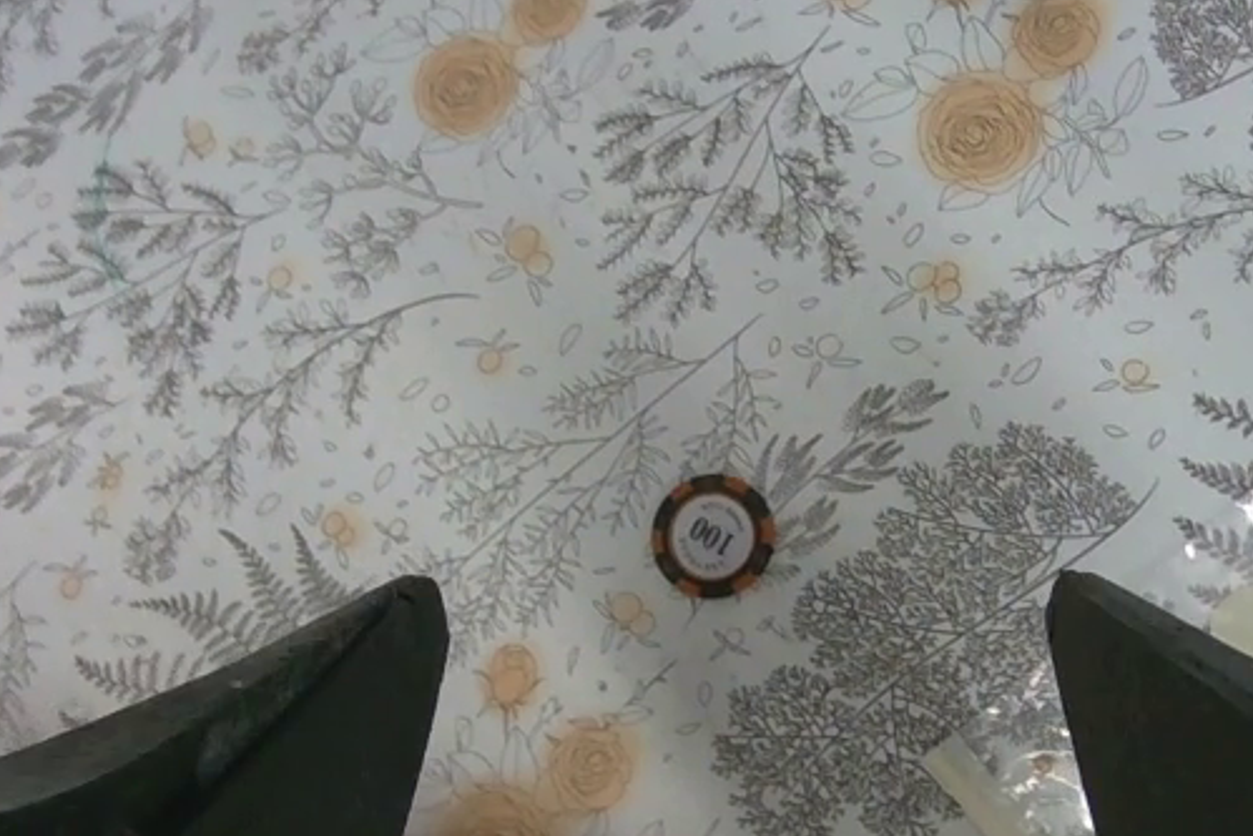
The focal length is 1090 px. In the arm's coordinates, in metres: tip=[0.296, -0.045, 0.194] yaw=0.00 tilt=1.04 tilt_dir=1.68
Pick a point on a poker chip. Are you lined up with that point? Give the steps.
Poker chip: at (714, 530)
Going straight down, the gripper lands at: (870, 624)
Error right in the image ≈ -0.048 m
Error up in the image ≈ 0.030 m
Image right, in the arm's axes = (cos(yaw), sin(yaw)) = (cos(0.00), sin(0.00)) = (1.000, 0.000)
Image up, in the arm's axes = (-sin(yaw), cos(yaw)) = (0.000, 1.000)
Move = error right × image right + error up × image up = -0.048 × (1.000, 0.000) + 0.030 × (0.000, 1.000) = (-0.048, 0.030) m
New position = tip + move = (0.296, -0.045) + (-0.048, 0.030) = (0.248, -0.015) m
Distance to move = √((-0.048)² + 0.030²) = 0.057 m
Lined up (within 0.02 m)? 0.057 ≥ 0.02, so no
